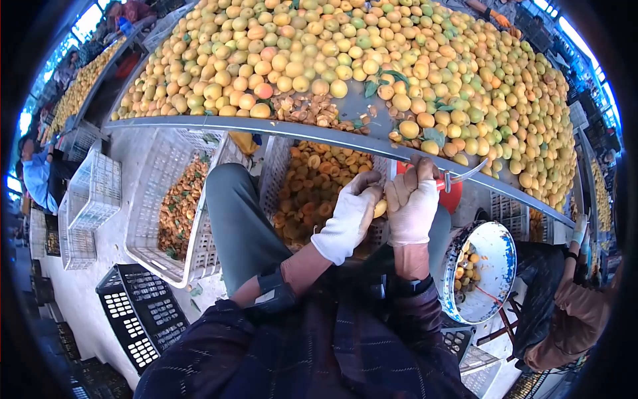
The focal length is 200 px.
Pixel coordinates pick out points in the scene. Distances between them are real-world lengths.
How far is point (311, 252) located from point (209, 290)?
2.384ft

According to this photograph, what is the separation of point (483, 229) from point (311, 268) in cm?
64.8

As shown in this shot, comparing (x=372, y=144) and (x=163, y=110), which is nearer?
(x=372, y=144)

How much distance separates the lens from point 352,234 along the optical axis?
268mm

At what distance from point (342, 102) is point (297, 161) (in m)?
0.357

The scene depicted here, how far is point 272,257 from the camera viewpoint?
0.390 meters

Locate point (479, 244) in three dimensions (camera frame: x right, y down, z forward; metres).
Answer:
(0.612, 0.161, 0.583)

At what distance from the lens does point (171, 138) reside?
2.168 feet

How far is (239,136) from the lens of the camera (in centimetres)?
69.0

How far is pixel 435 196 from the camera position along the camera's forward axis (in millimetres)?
252

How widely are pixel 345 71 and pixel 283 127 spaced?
225mm

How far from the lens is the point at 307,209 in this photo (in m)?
0.658

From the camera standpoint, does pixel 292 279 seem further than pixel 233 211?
No

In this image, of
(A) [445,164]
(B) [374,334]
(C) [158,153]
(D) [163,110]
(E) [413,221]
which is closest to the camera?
(B) [374,334]

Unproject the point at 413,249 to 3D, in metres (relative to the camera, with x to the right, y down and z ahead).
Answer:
(0.136, 0.067, 0.262)

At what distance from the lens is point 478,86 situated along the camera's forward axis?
394mm

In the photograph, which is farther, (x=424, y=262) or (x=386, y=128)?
(x=386, y=128)

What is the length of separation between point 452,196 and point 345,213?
2.197ft

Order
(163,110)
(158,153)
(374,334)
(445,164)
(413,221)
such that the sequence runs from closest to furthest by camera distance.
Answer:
(374,334), (413,221), (445,164), (163,110), (158,153)

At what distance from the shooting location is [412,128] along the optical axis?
38.6 cm

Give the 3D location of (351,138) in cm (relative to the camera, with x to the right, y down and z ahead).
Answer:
(6.0, -11.7, 35.8)

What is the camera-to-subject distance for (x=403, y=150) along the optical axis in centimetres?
35.5

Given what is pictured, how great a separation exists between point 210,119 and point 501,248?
919 mm
